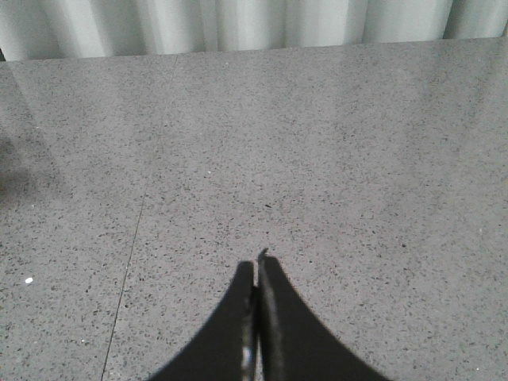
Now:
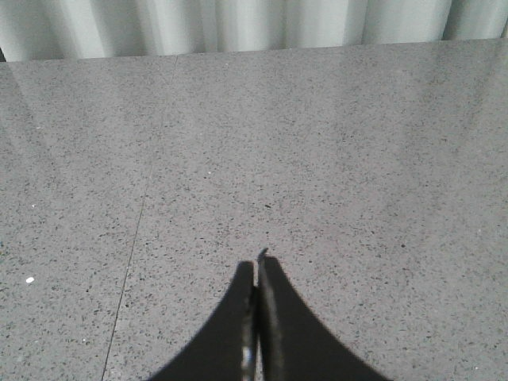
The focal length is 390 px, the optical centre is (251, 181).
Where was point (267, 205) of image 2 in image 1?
[267, 204]
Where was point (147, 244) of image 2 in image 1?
[146, 244]
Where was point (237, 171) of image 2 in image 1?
[237, 171]
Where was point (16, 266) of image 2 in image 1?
[15, 266]
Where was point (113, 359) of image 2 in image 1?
[113, 360]
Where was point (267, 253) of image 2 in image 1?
[267, 253]
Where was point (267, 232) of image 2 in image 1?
[268, 232]
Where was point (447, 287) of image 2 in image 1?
[448, 287]
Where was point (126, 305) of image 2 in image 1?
[126, 306]
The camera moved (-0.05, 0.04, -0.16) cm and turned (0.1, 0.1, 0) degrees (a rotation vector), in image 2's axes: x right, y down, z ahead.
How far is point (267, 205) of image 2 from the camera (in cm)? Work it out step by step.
Same point in image 1: (267, 204)
Lens distortion: small
Corrected for the turn = (267, 204) rotated by (-0.1, -0.1, 0) degrees = (266, 205)
Disparity in x = 266 - 267 = -1 px, too small to triangulate
Depth by eye: about 38.2 cm
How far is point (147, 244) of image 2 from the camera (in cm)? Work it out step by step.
Same point in image 1: (146, 244)
Lens distortion: small
Corrected for the turn = (146, 244) rotated by (-0.1, -0.1, 0) degrees = (145, 245)
Disparity in x = 145 - 147 = -2 px, too small to triangulate
Depth by eye: about 34.9 cm
